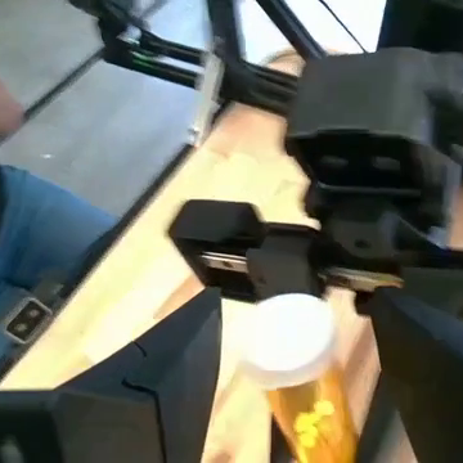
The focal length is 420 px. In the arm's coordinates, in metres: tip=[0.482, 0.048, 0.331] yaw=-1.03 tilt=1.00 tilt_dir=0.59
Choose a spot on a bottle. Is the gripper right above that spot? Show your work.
Bottle: pixel (291, 365)
Going straight down, the gripper lands at: (303, 313)
Error right in the picture ≈ -0.004 m
Error up in the picture ≈ -0.014 m
Picture right, in the arm's axes = (cos(yaw), sin(yaw)) = (cos(-1.03), sin(-1.03)) = (0.515, -0.857)
Picture up, in the arm's axes = (-sin(yaw), cos(yaw)) = (0.857, 0.515)
Move = error right × picture right + error up × picture up = -0.004 × (0.515, -0.857) + (-0.014) × (0.857, 0.515) = (-0.014, -0.004) m
Goal = tip + move = (0.482, 0.048) + (-0.014, -0.004) = (0.468, 0.044) m
Distance to move = √((-0.014)² + (-0.004)²) = 0.015 m
Lined up (within 0.02 m)? 0.015 < 0.02, so yes
